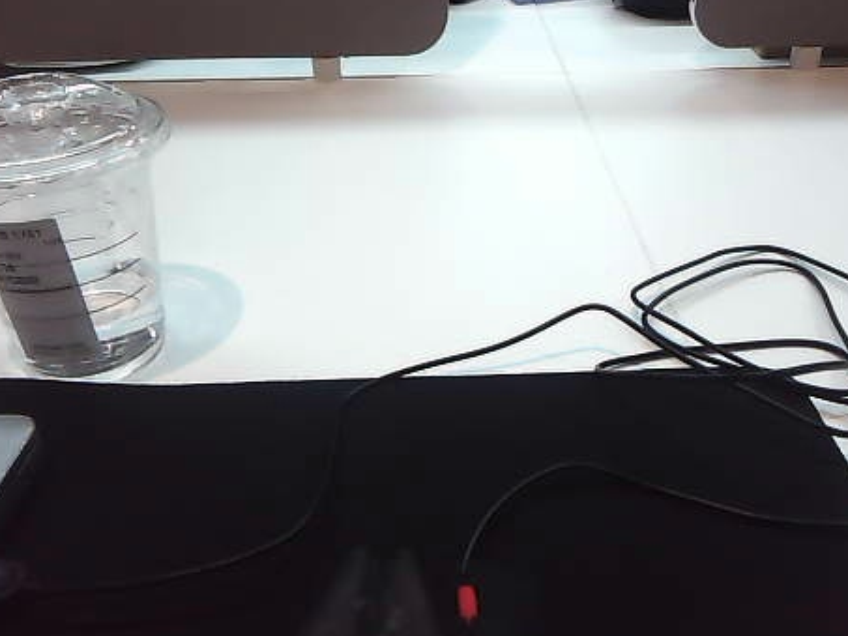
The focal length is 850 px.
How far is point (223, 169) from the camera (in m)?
0.559
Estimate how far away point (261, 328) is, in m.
0.402
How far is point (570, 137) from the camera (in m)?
0.601
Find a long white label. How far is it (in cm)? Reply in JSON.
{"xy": [29, 260], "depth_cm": 32.3}
